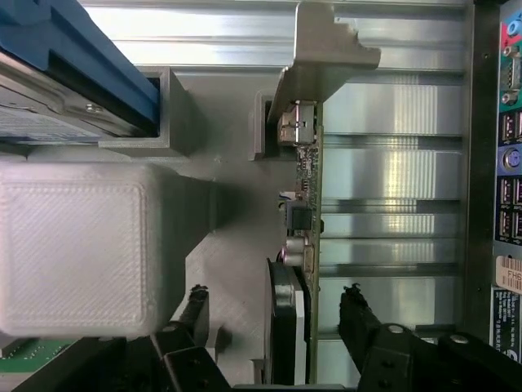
In this image, the depth of point (190,149) is roughly 18.8 centimeters.
The range from the camera to the gpu at (314,197) is 11.4 centimeters.
Along the viewing axis, point (419,255) lies beyond the silvery metal bracket at (322,57) by 13.1 centimeters.
Point (347,16) has a depth from the camera of 19.4 centimeters.
Seen from the camera, point (335,322) lies further off than point (74,114) by about 9.2 centimeters.
